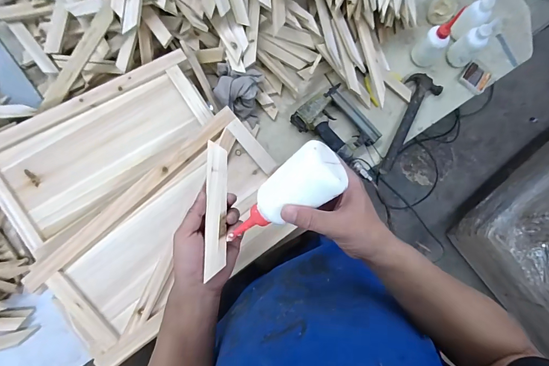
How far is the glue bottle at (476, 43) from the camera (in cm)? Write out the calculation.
Endpoints: (449, 65), (500, 20)
Real span ≈ 16.5 cm
Span in pixels = √((500 - 449)² + (65 - 20)²) = 68 px
Focal length ≈ 290 px
Depth = focal length × real span / span in pixels = 290 × 16.5 / 68 = 70.4 cm
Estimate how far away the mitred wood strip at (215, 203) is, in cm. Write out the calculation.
Endpoints: (217, 143), (214, 276)
Real span ≈ 18.5 cm
Span in pixels = √((217 - 214)² + (276 - 143)²) = 133 px
Depth = focal length × real span / span in pixels = 290 × 18.5 / 133 = 40.3 cm
